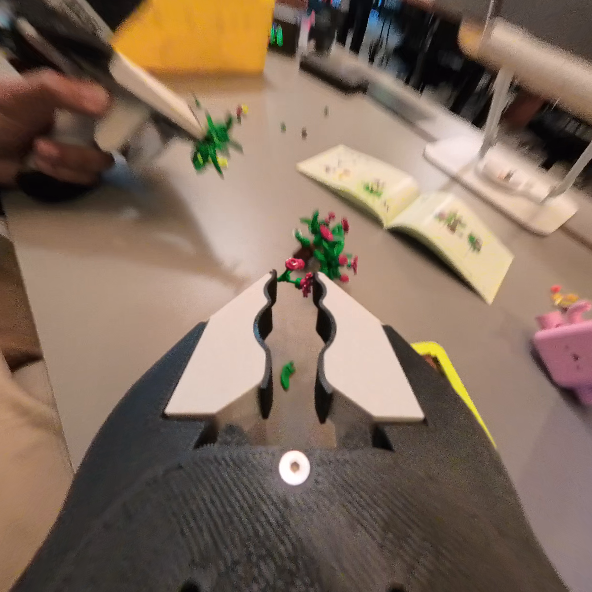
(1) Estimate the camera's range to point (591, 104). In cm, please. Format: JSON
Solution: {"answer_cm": 25.2}
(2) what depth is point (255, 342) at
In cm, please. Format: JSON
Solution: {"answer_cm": 8.5}
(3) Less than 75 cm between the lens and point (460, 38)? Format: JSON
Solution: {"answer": true}
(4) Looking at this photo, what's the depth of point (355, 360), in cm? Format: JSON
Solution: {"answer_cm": 7.8}
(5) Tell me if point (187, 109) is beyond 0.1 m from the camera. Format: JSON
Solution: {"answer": true}
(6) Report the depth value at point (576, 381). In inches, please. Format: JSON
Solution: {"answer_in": 7.6}
